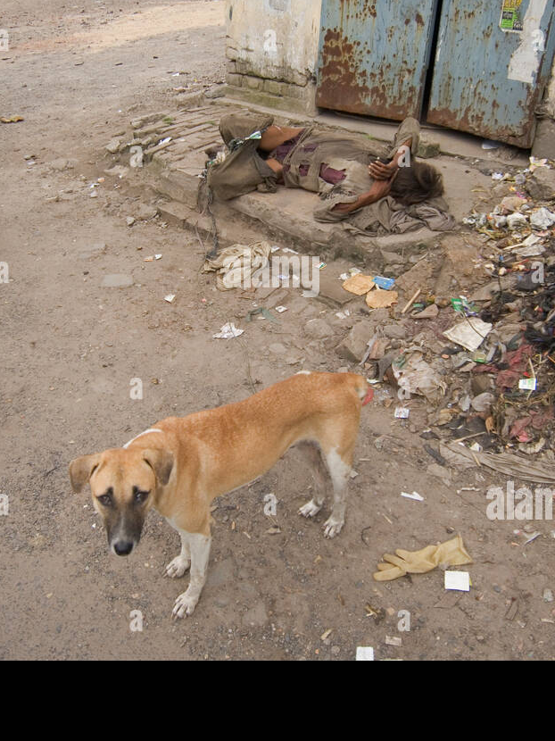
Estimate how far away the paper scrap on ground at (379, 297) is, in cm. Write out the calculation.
Edges: (365, 298), (398, 298)
True span ≈ 24.4 cm
Span in the image = 398 − 365 = 33 px
Focal length ≈ 640 px
Distance from the camera = focal length × true span / span in the image = 640 × 24.4 / 33 = 473.2 cm
